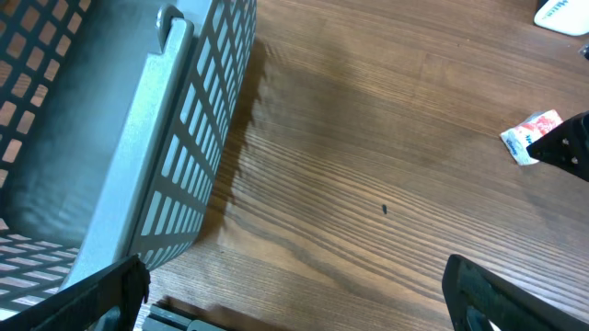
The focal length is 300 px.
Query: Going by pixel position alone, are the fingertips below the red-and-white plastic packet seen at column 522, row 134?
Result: Yes.
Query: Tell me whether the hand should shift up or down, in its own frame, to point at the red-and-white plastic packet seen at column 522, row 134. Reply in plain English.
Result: Move the gripper down.
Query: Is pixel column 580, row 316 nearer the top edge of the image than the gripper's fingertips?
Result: No.
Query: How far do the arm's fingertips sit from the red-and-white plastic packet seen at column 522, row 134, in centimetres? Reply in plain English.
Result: Distance is 43.6 centimeters.
